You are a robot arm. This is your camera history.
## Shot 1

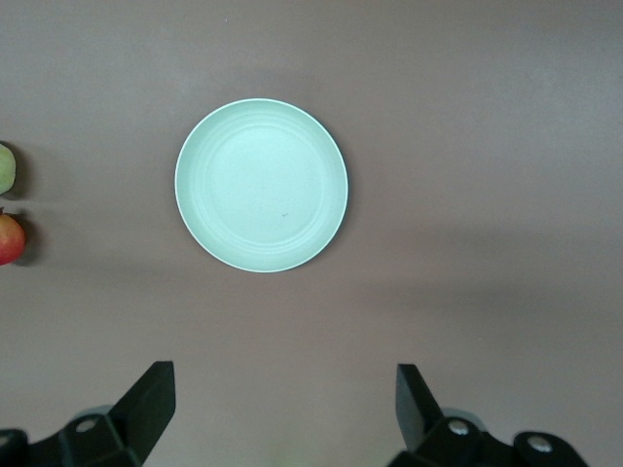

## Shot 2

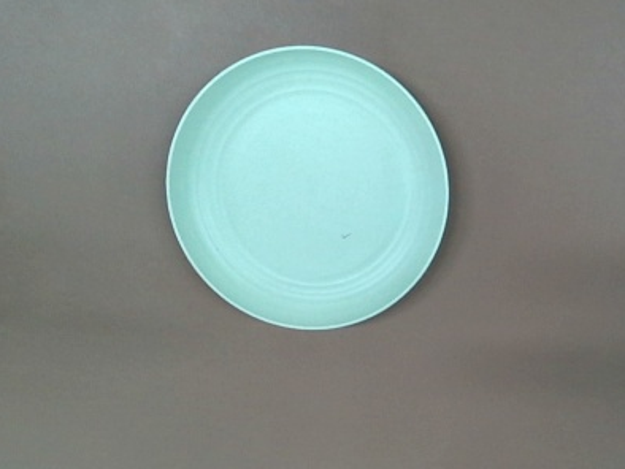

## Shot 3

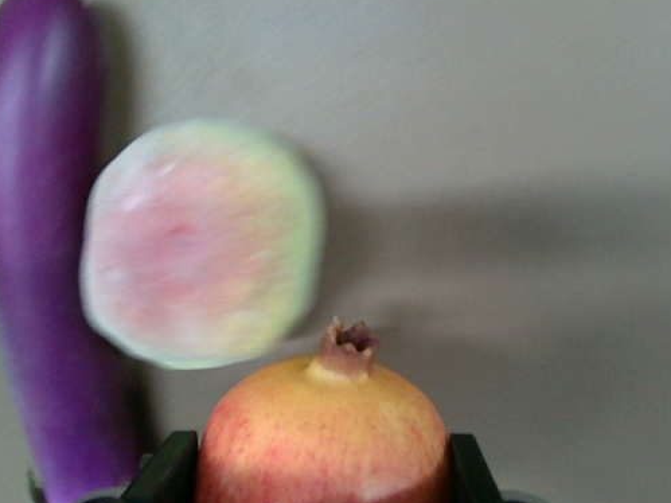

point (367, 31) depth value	7.5 in
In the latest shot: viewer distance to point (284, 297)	6.2 in
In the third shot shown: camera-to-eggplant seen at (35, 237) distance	7.0 in
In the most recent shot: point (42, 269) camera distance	7.1 in
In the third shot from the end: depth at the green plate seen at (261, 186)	20.0 in
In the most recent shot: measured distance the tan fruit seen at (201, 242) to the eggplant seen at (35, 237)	2.7 in
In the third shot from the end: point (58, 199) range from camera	21.0 in
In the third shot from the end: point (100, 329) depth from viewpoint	22.7 in
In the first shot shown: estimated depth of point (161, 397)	5.4 in
